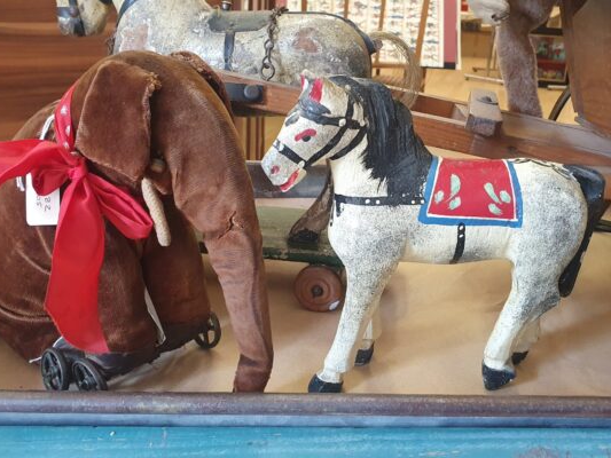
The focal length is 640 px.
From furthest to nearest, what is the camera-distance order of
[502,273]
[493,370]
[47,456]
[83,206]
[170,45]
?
1. [502,273]
2. [170,45]
3. [493,370]
4. [83,206]
5. [47,456]

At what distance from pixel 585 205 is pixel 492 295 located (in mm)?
433

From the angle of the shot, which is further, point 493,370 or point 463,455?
point 493,370

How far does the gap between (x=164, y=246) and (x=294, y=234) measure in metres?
0.35

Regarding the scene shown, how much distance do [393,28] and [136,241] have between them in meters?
1.48

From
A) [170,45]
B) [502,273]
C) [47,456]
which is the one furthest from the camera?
[502,273]

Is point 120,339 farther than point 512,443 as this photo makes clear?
Yes

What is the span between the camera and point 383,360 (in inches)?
39.5

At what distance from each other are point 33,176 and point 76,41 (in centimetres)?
80

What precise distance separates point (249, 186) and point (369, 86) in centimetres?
19

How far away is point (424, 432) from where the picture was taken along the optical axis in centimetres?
63

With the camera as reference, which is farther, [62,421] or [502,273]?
[502,273]

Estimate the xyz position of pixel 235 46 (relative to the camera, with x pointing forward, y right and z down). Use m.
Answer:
(1.09, -0.12, -0.31)

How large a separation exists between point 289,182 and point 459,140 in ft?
1.27

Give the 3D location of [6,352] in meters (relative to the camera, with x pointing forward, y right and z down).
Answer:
(0.96, -0.45, 0.19)

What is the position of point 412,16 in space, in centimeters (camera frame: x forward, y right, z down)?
(204, 34, -68)

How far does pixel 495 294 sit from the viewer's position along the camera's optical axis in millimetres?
1242

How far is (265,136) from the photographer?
2271mm

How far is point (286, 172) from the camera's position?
2.45 feet

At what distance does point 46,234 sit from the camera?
0.79 meters

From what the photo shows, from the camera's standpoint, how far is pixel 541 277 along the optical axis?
33.0 inches

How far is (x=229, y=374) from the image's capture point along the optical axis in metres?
0.93

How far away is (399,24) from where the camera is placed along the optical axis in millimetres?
2037
